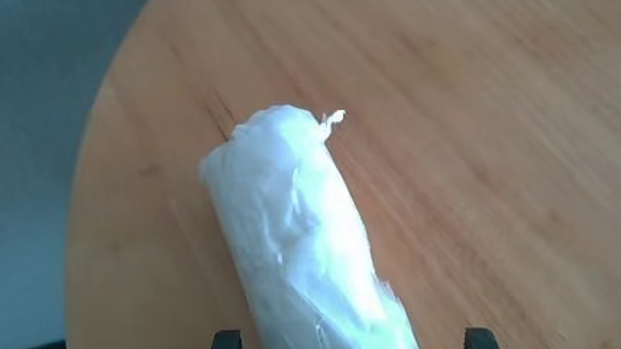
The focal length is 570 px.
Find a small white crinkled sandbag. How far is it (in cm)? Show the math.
Location: (313, 274)
Opposite edges: (254, 314), (377, 275)
Size in pixels = sqrt((377 - 254)^2 + (314 - 275)^2) = 129 px
Real size ≈ 3.9 cm
Depth = focal length * real size / size in pixels = 570 * 3.9 / 129 = 17.2 cm
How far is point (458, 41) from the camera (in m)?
0.28
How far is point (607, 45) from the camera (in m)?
0.28
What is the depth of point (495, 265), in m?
0.21
